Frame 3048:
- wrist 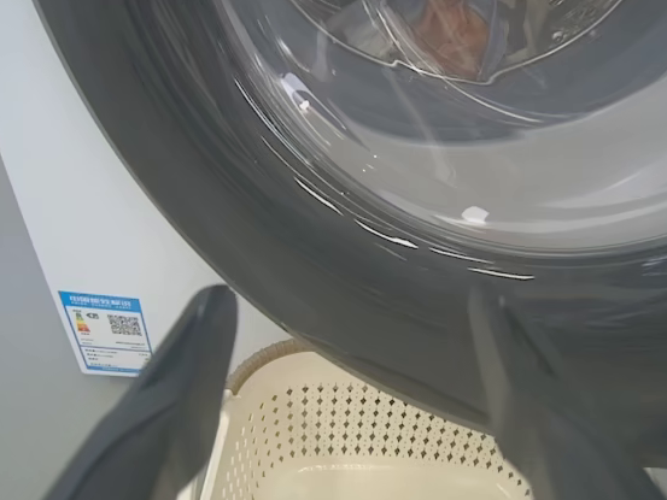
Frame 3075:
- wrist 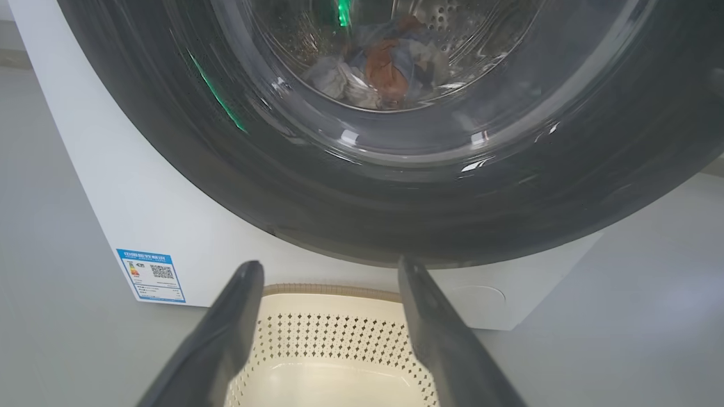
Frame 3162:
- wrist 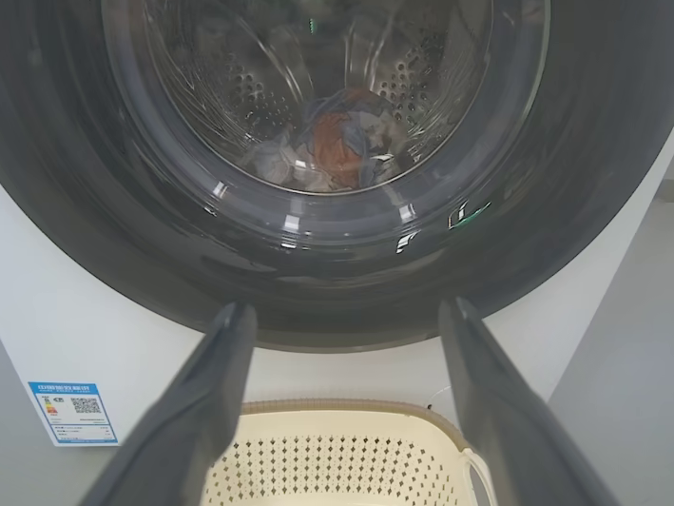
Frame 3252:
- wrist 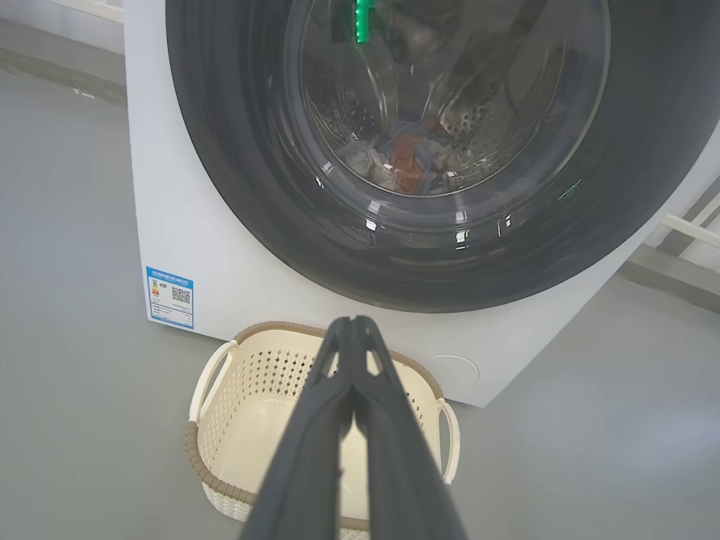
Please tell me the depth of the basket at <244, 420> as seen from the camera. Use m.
About 0.515m
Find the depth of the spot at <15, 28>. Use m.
About 0.933m
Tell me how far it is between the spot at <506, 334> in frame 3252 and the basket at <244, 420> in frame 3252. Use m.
About 0.388m
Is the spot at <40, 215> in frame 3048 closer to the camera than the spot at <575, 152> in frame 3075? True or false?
False
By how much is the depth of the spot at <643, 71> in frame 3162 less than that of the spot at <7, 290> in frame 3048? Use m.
0.368m
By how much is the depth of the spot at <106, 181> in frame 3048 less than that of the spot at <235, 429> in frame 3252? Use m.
0.096m
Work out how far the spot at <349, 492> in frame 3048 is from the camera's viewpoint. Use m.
About 0.519m
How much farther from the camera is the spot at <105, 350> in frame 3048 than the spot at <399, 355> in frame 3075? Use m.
0.079m
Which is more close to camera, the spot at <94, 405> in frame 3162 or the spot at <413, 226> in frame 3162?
The spot at <413, 226> in frame 3162
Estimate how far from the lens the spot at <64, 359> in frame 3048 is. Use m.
About 0.597m
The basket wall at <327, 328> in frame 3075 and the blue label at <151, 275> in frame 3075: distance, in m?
About 0.240m
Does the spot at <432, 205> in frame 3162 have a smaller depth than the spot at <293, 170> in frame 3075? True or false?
False
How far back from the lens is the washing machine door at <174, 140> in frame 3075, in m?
About 0.264m
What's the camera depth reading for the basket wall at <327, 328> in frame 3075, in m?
About 0.429m
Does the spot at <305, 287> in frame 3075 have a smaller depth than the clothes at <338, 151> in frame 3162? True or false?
True
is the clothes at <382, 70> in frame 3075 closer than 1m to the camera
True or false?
True
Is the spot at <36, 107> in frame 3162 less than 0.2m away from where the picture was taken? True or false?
False
